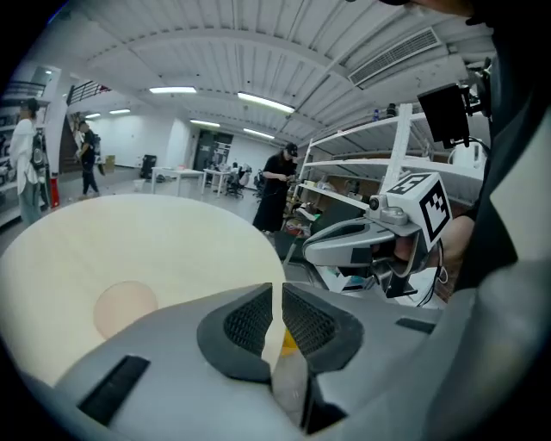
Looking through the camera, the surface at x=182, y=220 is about 0.48 m away.
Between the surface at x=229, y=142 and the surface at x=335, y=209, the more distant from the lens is the surface at x=229, y=142.
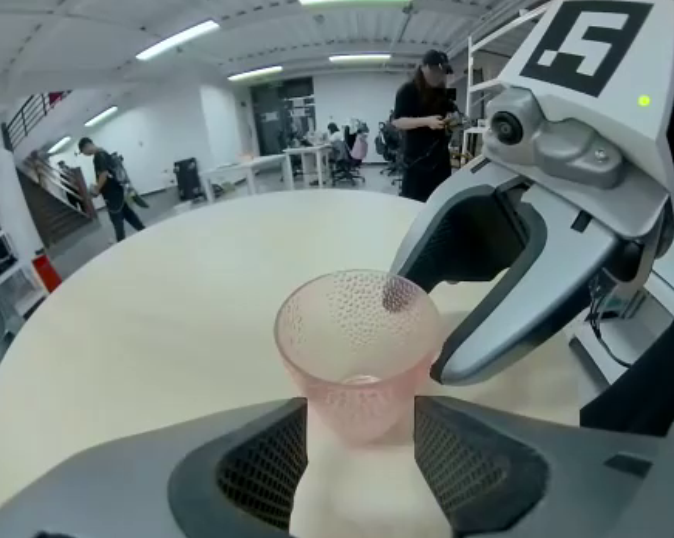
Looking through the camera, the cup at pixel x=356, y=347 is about 0.14 m away.
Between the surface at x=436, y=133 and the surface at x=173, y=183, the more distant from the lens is the surface at x=173, y=183.
